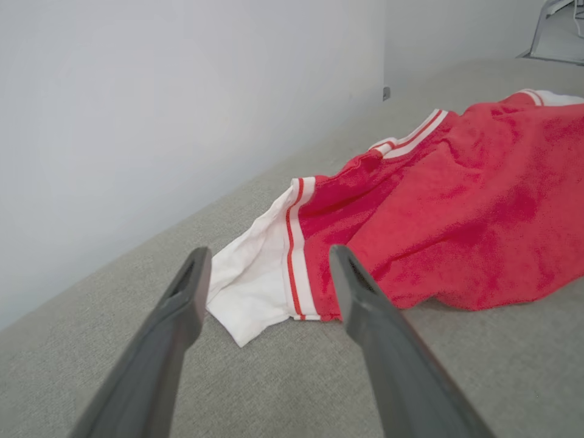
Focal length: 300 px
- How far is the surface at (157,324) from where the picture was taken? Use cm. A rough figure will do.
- ~7 centimeters
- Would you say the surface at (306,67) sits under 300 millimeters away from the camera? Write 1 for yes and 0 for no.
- 0
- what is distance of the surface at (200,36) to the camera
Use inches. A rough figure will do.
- ~15 inches
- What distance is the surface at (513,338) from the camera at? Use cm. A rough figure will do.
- ~19 centimeters
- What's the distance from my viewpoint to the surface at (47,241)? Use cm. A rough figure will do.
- ~38 centimeters
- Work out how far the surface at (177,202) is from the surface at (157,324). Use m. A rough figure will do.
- ~0.44 meters
